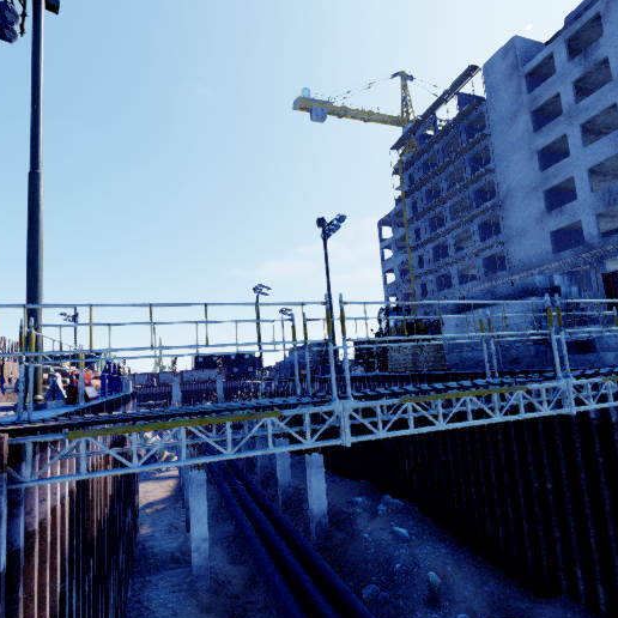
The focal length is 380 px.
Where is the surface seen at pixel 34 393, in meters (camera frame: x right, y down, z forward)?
(-6.33, 1.95, 8.48)

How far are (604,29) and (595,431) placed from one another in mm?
38014

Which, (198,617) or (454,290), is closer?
(198,617)

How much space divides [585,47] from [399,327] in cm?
3554

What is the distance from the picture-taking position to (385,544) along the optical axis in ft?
46.1

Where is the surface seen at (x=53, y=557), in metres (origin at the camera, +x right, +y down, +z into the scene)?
(-3.55, 3.45, 5.02)

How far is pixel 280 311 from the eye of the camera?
65.3m

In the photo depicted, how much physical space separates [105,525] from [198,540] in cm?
613

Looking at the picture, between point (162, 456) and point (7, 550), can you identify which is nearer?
point (7, 550)

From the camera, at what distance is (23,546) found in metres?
3.89

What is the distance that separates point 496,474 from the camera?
12.7 metres

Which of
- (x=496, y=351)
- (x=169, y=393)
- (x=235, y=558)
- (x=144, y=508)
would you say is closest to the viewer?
(x=496, y=351)

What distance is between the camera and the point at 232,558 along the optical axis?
1734 centimetres

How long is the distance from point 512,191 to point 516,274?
30.2 ft

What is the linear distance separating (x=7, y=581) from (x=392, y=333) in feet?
69.0

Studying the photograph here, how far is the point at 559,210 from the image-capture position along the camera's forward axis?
36.0m

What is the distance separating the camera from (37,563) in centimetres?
430

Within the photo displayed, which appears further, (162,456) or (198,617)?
(162,456)

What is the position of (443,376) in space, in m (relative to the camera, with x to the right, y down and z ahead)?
(5.23, 2.67, 15.06)

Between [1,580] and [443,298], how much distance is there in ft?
163

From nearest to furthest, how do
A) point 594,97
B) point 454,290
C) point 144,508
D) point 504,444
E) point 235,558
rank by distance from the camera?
point 504,444 → point 235,558 → point 144,508 → point 594,97 → point 454,290

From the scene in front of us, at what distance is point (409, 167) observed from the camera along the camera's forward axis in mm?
53992

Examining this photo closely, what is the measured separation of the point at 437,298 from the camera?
159ft
